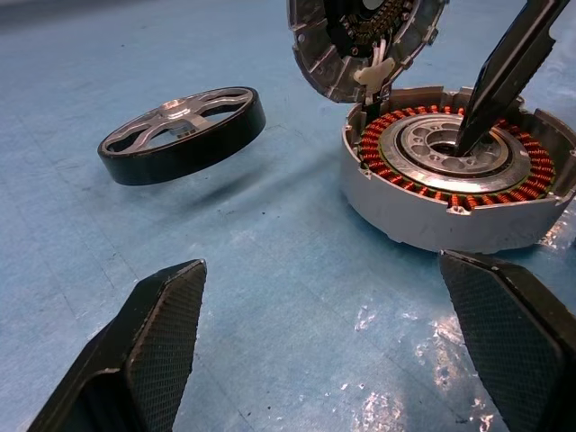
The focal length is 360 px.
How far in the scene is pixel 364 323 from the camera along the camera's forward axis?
13.0 cm

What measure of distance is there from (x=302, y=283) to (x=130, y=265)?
76 millimetres

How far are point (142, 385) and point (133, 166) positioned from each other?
0.116 m

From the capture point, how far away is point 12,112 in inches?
10.12

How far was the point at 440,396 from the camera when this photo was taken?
0.367 feet

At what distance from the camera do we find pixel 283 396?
0.114 m

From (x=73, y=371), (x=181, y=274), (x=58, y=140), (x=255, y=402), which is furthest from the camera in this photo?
(x=58, y=140)

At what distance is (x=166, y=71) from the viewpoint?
29.8 cm

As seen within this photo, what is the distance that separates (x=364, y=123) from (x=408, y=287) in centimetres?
8.7

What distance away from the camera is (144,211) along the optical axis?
0.178 metres

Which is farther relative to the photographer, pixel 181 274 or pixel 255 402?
pixel 255 402

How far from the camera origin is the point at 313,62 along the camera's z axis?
14.5 centimetres

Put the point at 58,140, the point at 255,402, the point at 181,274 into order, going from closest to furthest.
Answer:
the point at 181,274
the point at 255,402
the point at 58,140

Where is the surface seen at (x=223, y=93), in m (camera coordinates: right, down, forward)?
(-0.038, -0.073, 0.201)

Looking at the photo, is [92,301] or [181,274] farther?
[92,301]

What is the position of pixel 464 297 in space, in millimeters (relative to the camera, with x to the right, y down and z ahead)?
(45, 20, 91)

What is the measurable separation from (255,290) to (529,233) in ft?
0.358

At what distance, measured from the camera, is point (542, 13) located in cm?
11.7

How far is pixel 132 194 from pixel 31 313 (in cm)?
7.2

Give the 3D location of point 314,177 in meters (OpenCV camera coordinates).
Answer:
(0.013, -0.023, 0.191)

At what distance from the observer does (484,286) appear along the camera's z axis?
8.1cm

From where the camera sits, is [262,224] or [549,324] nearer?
[549,324]

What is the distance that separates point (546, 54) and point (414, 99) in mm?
67
